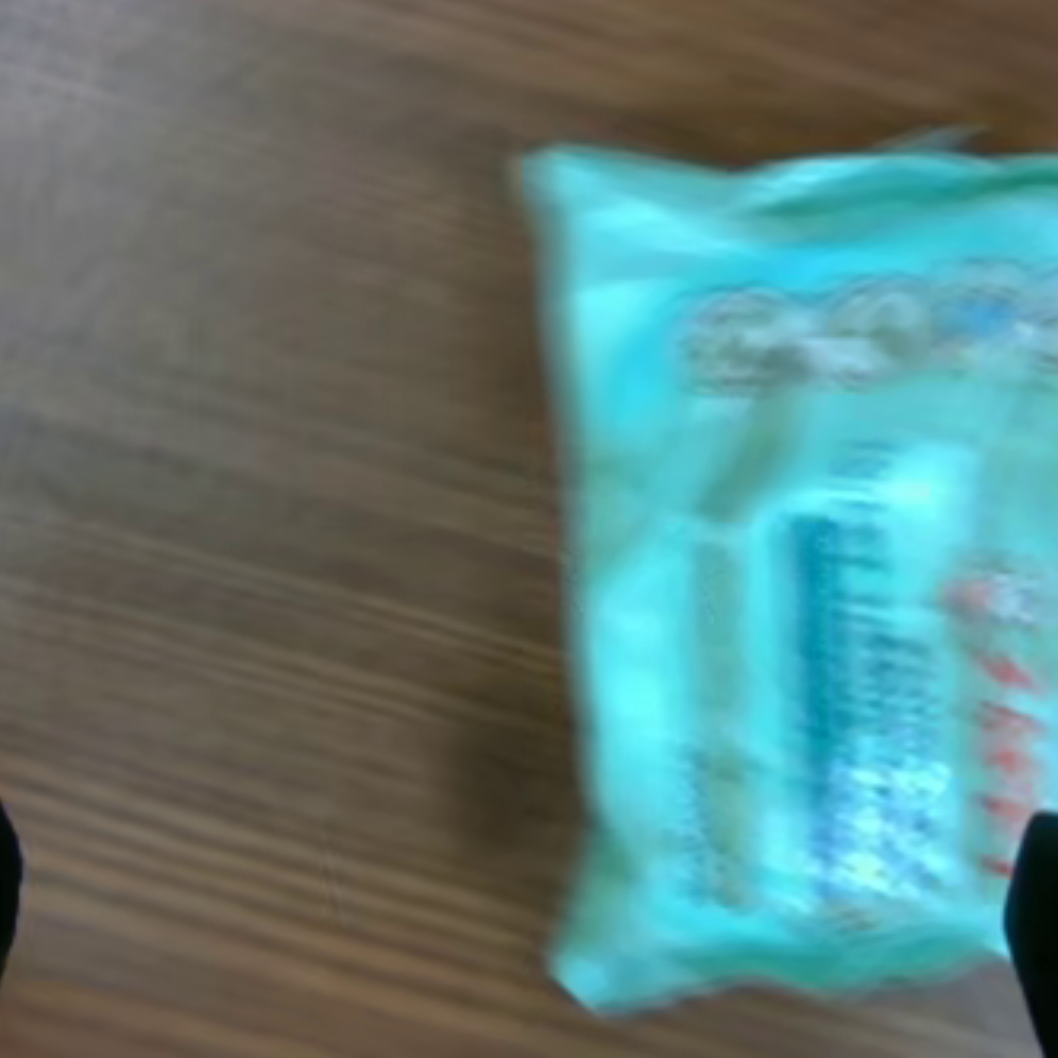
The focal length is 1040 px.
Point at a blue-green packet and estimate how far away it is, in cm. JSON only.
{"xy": [858, 336], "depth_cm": 14.4}
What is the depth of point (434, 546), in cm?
16.5
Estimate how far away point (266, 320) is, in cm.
15.7
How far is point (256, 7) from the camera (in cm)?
14.7
